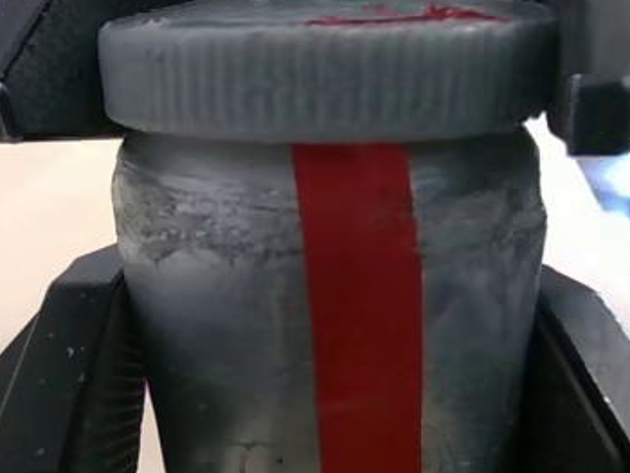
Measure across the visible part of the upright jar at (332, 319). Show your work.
True span ≈ 4.0 cm
Edge pixels: (139, 319), (531, 319)
Span in the image = 531 - 139 = 392 px
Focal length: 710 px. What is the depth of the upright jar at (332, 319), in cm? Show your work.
Depth = focal length × true span / span in the image = 710 × 4.0 / 392 = 7.2 cm
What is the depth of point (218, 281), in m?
0.07
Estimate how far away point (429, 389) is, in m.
0.07
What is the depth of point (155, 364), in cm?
7.6
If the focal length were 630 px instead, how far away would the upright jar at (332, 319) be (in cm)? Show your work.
Depth = focal length × true span / span in the image = 630 × 4.0 / 392 = 6.4 cm
